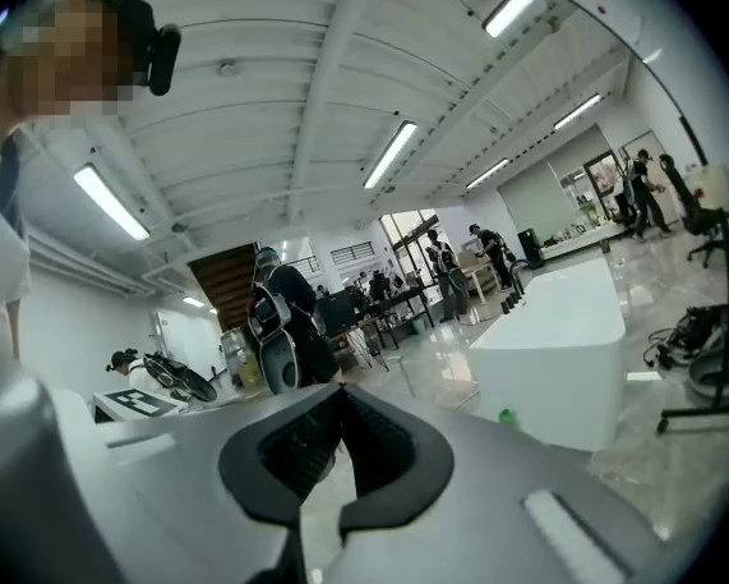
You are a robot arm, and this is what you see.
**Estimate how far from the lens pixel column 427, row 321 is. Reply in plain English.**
Measured from the camera, pixel column 427, row 321 is 3.61 meters away.

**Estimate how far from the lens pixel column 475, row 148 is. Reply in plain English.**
Measured from the camera, pixel column 475, row 148 is 2.88 meters away.

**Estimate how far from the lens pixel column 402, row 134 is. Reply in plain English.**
Measured from the camera, pixel column 402, row 134 is 1.72 meters away.

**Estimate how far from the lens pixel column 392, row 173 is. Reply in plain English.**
Measured from the camera, pixel column 392, row 173 is 2.96 meters away.

